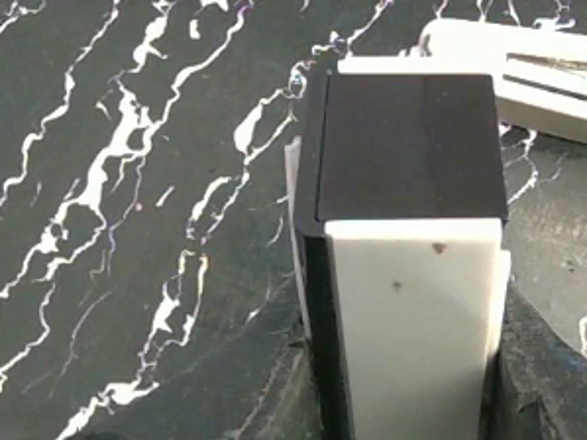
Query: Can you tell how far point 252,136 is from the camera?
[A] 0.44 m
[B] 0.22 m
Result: A
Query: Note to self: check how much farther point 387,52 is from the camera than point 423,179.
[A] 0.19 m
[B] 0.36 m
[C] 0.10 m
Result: B
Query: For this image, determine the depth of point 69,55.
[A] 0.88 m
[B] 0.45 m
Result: B
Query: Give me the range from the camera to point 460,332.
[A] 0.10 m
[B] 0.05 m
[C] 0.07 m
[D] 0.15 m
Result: A
